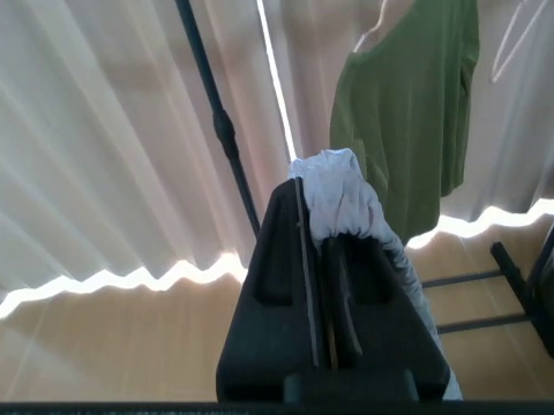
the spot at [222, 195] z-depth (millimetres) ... 1143
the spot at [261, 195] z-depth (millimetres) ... 1157
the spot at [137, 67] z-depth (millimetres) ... 848
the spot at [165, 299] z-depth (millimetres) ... 1448
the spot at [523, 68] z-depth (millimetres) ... 878
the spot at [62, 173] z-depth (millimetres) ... 1072
